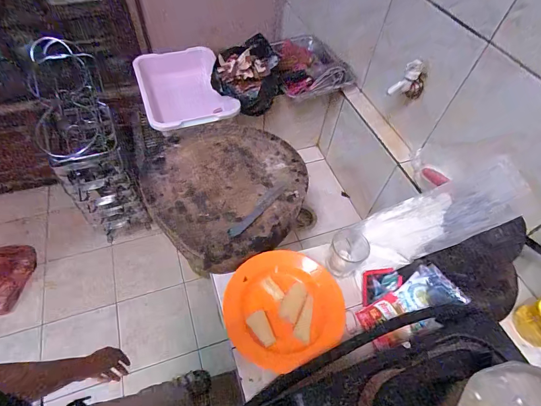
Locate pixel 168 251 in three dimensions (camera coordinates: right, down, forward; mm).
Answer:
(-461, 223, 1376)

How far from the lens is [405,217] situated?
55.7 cm

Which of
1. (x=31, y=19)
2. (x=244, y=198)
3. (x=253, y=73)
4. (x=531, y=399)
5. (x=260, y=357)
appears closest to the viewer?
(x=531, y=399)

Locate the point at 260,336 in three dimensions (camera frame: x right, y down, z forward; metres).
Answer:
(-0.017, 0.229, 0.523)

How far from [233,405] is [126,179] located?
0.929m

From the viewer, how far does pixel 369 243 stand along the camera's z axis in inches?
22.90

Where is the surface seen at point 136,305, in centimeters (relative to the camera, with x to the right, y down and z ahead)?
(-56.5, 43.1, 127.1)

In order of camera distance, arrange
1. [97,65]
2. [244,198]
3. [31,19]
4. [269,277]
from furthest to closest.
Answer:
[97,65]
[31,19]
[244,198]
[269,277]

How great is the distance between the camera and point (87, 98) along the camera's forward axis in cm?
115.6

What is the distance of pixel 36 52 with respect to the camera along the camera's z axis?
1046mm

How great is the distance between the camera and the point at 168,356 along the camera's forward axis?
3.846ft

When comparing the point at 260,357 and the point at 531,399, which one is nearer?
the point at 531,399

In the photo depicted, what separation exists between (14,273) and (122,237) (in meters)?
0.414

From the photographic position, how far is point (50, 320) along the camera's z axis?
1.183m

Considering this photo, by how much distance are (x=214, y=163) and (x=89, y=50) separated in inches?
32.92

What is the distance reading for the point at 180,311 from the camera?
4.170ft

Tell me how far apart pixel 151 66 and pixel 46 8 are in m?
0.473

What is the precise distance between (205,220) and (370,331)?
36.0 cm

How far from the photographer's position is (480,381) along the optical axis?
13.38 inches

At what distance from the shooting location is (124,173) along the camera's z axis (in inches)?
44.53

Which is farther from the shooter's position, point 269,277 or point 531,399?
point 269,277

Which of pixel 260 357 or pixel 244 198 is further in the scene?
pixel 244 198

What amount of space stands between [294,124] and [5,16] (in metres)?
1.006
